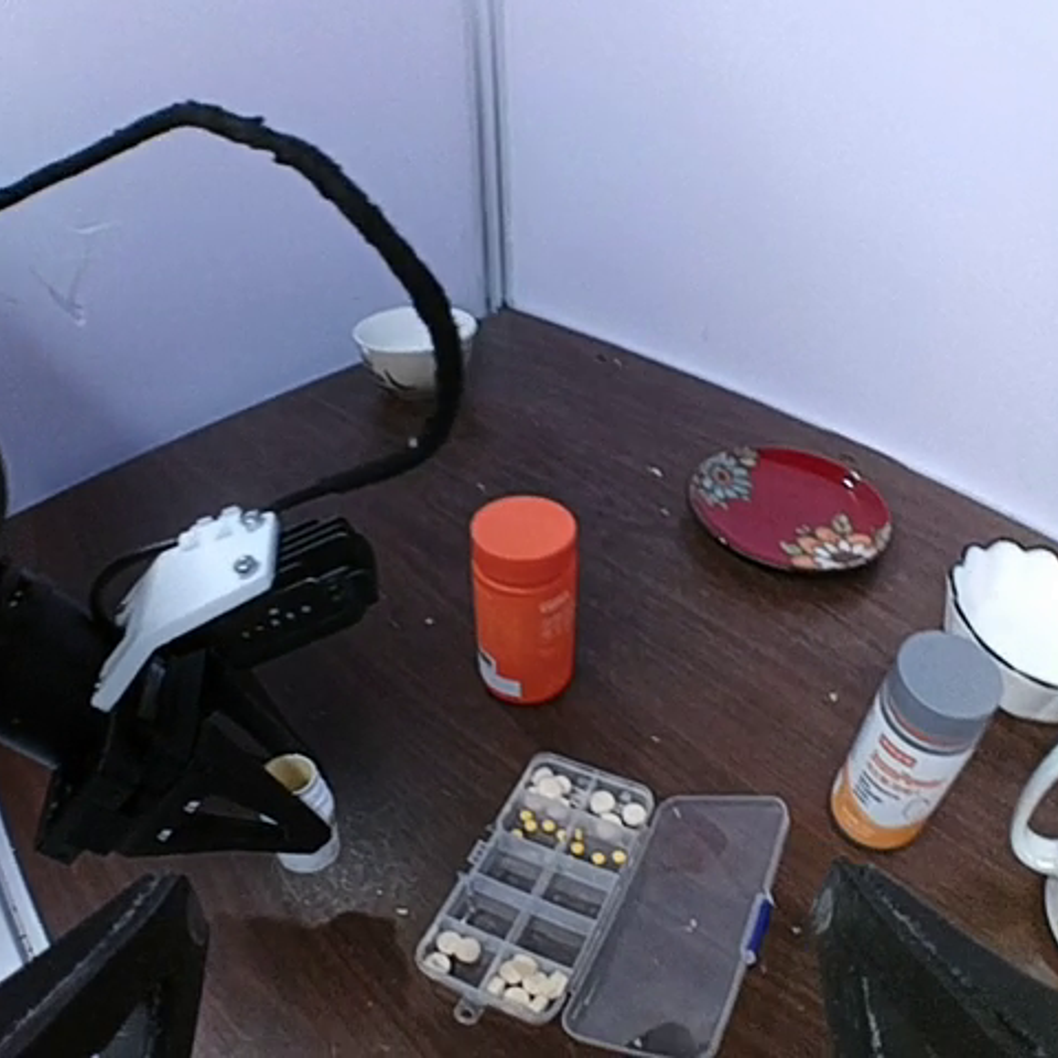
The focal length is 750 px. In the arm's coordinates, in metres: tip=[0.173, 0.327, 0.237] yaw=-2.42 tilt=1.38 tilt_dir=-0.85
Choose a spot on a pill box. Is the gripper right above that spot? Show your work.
Pill box: at (651, 931)
Spot straight below the gripper: below the image
Gap right in the image ≈ 0.052 m
Gap up in the image ≈ 0.088 m
Image right, in the arm's axes = (cos(yaw), sin(yaw)) = (cos(-2.42), sin(-2.42)) = (-0.751, -0.661)
Image up, in the arm's axes = (-sin(yaw), cos(yaw)) = (0.661, -0.751)
Move = gap right × image right + gap up × image up = 0.052 × (-0.751, -0.661) + 0.088 × (0.661, -0.751) = (0.019, -0.100) m
Goal = tip + move = (0.173, 0.327) + (0.019, -0.100) = (0.192, 0.227) m
Distance to move = √(0.019² + (-0.100)²) = 0.102 m
Lined up (within 0.02 m)? 0.102 ≥ 0.02, so no
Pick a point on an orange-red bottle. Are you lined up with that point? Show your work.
Orange-red bottle: at (523, 534)
Spot straight below the gripper: below the image
Gap right in the image ≈ 0.005 m
Gap up in the image ≈ 0.250 m
Image right, in the arm's axes = (cos(yaw), sin(yaw)) = (cos(-2.42), sin(-2.42)) = (-0.751, -0.661)
Image up, in the arm's axes = (-sin(yaw), cos(yaw)) = (0.661, -0.751)
Move = gap right × image right + gap up × image up = 0.005 × (-0.751, -0.661) + 0.250 × (0.661, -0.751) = (0.161, -0.191) m
Goal = tip + move = (0.173, 0.327) + (0.161, -0.191) = (0.334, 0.136) m
Distance to move = √(0.161² + (-0.191)²) = 0.250 m
Lined up (within 0.02 m)? 0.250 ≥ 0.02, so no
